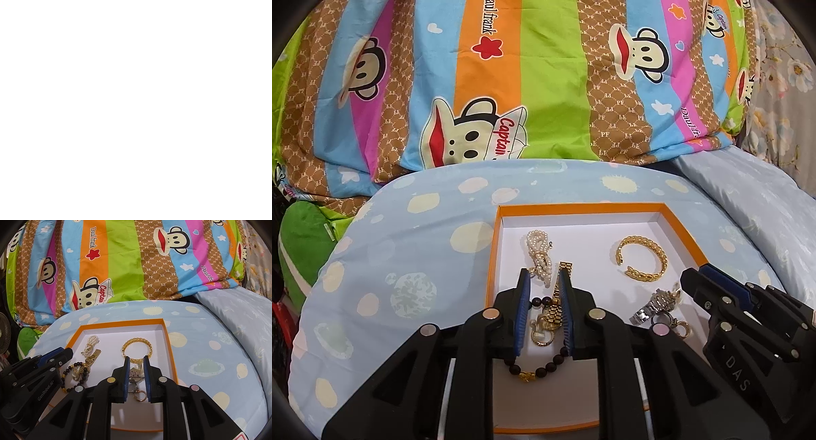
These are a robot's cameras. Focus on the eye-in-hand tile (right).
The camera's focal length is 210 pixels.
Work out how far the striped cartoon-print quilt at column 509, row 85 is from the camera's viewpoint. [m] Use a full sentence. From where the picture was taken, the striped cartoon-print quilt at column 509, row 85 is about 0.347 m away.
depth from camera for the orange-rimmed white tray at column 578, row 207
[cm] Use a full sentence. The camera is separated from the orange-rimmed white tray at column 578, row 207 by 22.8 cm.
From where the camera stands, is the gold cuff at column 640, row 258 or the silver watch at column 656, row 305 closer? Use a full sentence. From the camera's viewpoint, the closer of the gold cuff at column 640, row 258 and the silver watch at column 656, row 305 is the silver watch.
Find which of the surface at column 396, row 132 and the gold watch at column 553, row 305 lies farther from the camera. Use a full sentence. In this photo, of the surface at column 396, row 132 and the gold watch at column 553, row 305, the more distant one is the surface at column 396, row 132.
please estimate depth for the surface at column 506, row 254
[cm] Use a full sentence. The surface at column 506, row 254 has a depth from the camera of 20.3 cm.
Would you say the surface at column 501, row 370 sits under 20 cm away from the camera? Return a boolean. true
